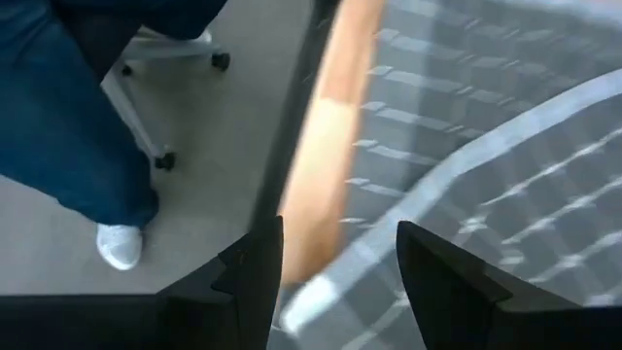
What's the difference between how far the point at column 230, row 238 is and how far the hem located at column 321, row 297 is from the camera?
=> about 82.1 centimetres
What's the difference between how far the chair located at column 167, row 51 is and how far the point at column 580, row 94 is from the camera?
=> about 77.6 centimetres
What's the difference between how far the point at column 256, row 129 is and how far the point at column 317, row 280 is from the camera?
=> about 86.3 centimetres
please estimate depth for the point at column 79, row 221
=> about 101.0 centimetres
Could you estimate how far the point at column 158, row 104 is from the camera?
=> about 107.2 centimetres
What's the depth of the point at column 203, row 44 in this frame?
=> about 106.1 centimetres
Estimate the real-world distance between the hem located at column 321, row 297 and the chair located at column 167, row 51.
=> about 108.2 centimetres
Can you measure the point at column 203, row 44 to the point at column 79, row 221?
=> about 70.8 centimetres
